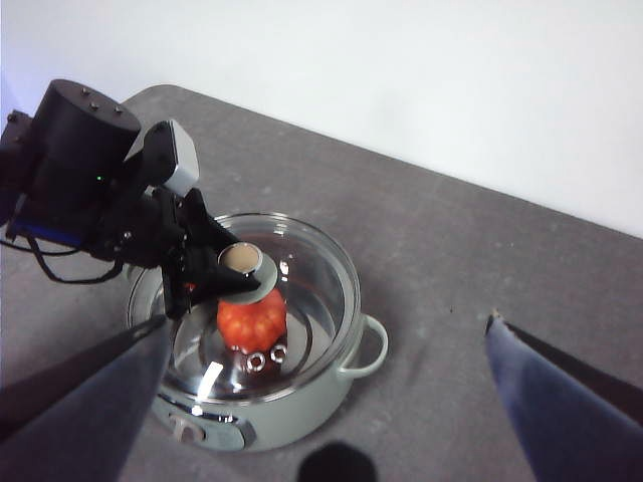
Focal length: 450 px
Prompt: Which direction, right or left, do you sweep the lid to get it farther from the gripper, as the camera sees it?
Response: left

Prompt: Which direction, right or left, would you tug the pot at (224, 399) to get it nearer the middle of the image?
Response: right

